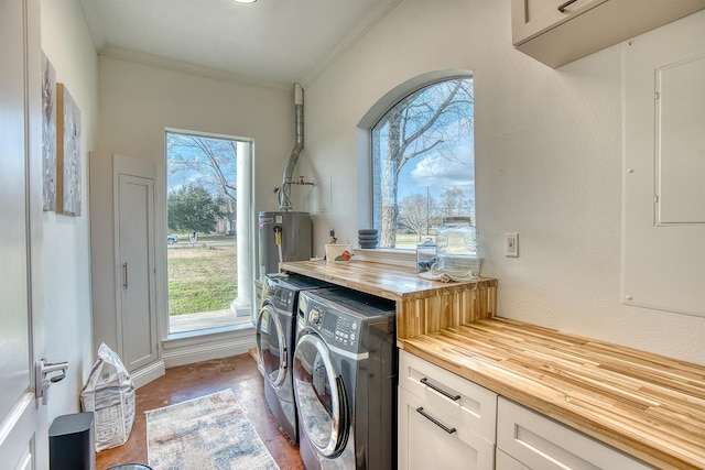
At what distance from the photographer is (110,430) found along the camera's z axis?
2.06m

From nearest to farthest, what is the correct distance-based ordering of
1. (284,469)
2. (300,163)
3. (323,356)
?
(323,356), (284,469), (300,163)

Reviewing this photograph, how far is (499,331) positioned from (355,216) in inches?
65.3

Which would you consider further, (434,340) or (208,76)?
(208,76)

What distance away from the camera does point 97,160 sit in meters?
2.59

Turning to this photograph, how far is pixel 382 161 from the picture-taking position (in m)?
2.84

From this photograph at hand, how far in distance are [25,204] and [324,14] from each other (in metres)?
2.38

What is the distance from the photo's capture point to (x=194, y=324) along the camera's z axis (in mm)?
3553

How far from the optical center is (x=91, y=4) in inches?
93.7

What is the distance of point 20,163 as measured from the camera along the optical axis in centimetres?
80

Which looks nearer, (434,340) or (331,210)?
(434,340)

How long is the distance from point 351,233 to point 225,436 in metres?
1.72

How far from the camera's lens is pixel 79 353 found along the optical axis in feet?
7.29

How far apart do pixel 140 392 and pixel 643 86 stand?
3.66 meters

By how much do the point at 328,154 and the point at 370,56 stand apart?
0.95 metres

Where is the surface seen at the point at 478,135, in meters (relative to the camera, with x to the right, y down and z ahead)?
(0.68, -0.53, 1.81)

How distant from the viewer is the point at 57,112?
178 cm

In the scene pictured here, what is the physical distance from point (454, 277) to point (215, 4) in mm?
2467

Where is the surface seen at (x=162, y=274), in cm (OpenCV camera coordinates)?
(-181, 38, 322)

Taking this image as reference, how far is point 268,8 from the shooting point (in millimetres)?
2412

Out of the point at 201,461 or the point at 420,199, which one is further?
the point at 420,199

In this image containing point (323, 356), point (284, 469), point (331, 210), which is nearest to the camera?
point (323, 356)

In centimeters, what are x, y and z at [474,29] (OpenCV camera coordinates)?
(65, -111, 182)
